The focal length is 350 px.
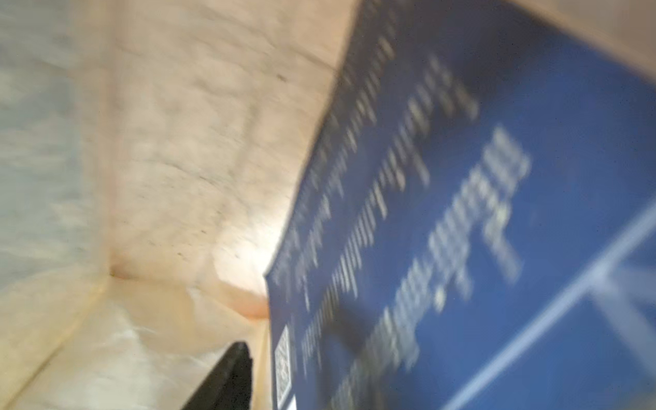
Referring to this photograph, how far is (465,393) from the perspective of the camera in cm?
6.7

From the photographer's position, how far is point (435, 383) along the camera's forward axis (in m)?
0.077

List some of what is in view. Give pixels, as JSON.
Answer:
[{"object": "blurred blue book", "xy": [524, 211]}]

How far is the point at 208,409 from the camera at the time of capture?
0.073 meters

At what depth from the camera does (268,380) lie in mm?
209

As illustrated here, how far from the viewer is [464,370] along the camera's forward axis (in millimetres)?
67

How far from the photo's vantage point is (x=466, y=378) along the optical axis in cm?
6.6

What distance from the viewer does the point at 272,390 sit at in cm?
17.3
